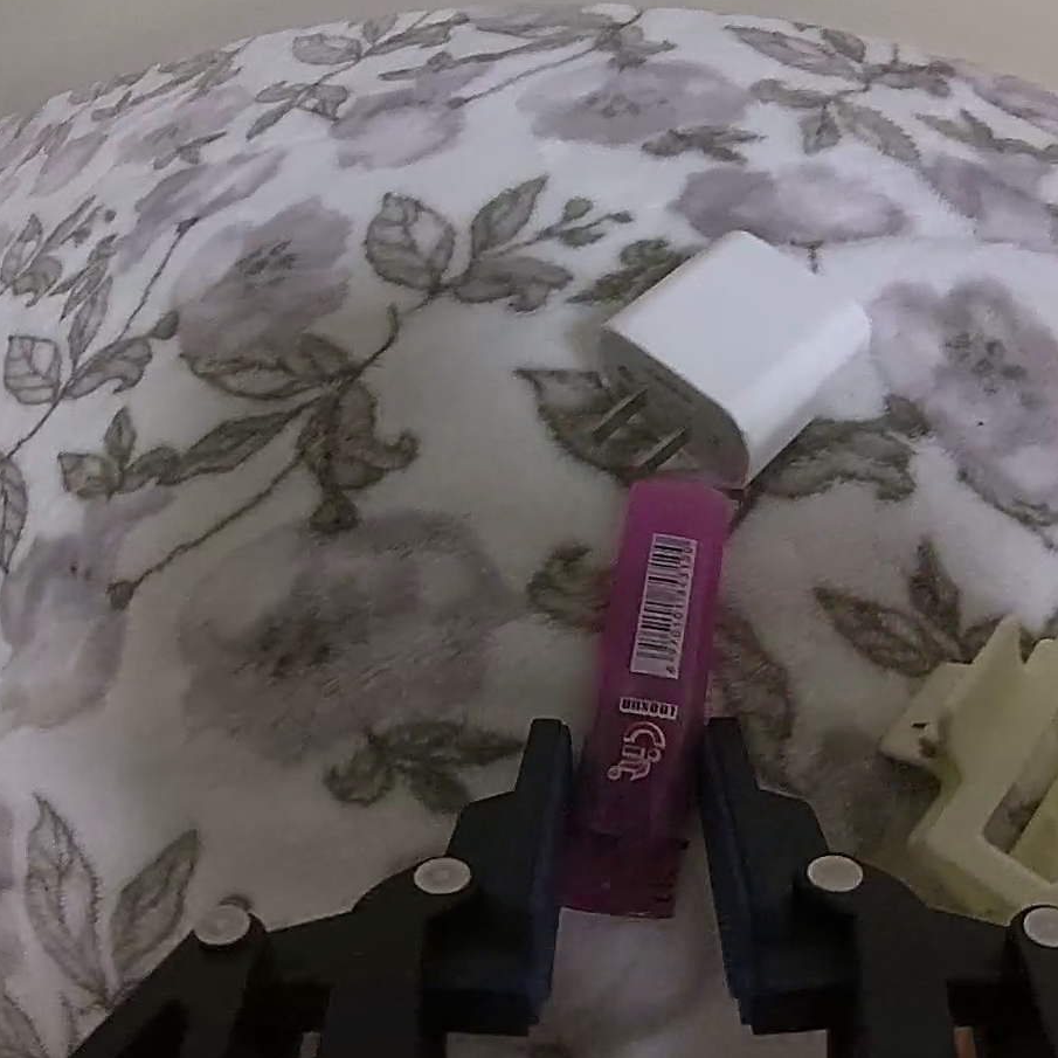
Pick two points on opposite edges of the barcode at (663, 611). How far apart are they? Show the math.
True size ≈ 2.5 cm
Edges: (653, 675), (675, 537)
Apparent size = sqrt((675 - 653)^2 + (675 - 537)^2) = 140 px
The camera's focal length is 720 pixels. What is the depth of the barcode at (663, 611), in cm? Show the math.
Distance from the camera = focal length * true size / apparent size = 720 * 2.5 / 140 = 12.9 cm
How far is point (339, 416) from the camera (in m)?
0.160
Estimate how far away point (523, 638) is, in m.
0.136
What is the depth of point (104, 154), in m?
0.238
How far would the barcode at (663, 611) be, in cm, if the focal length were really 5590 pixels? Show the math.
Distance from the camera = focal length * true size / apparent size = 5590 * 2.5 / 140 = 99.8 cm
